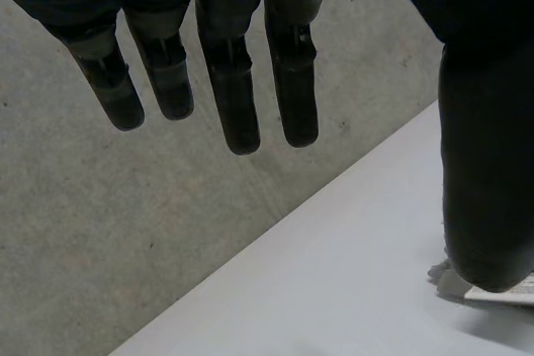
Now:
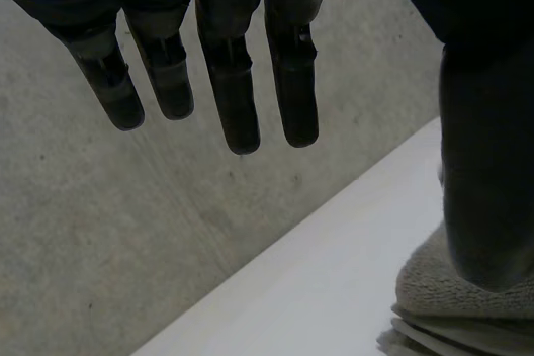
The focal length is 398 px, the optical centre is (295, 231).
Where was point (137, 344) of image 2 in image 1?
[194, 282]
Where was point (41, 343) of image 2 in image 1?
[110, 278]
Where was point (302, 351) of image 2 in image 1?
[365, 278]
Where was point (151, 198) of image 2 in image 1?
[204, 143]
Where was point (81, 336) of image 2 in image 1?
[144, 273]
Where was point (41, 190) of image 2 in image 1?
[103, 134]
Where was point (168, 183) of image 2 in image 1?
[220, 128]
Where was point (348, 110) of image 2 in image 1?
[397, 53]
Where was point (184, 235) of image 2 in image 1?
[236, 179]
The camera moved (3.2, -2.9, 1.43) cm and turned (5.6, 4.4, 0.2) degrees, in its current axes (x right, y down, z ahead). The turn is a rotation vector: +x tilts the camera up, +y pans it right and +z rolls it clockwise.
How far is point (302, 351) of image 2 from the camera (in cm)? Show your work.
Match in image 1: (365, 278)
Lens distortion: small
With the camera's turn undone = (365, 278) rotated by (-5.6, -4.4, -0.2) degrees = (335, 317)
Disparity in y = 317 - 351 = -34 px
Pixels from centre = 317 - 231 = 86 px
Depth = (focal length × move down - pixels from centre × move ahead) / disparity = (398 × (-2.9) - 86 × 1.43) / (-34) = (-1154.2 - 122.98) / (-34) = -1277.18 / (-34) = 37.6 cm
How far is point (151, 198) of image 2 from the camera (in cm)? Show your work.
Match in image 1: (204, 143)
Lens distortion: small
With the camera's turn undone = (204, 143) rotated by (-5.6, -4.4, -0.2) degrees = (173, 182)
Disparity in x = 173 - 151 = 22 px
Pixels from centre = 173 - 295 = -122 px
Depth = (focal length × move right - pixels from centre × move ahead) / disparity = (398 × 3.2 - (-122) × 1.43) / 22 = (1273.6 - (-174.46)) / 22 = 1448.06 / 22 = 65.8 cm
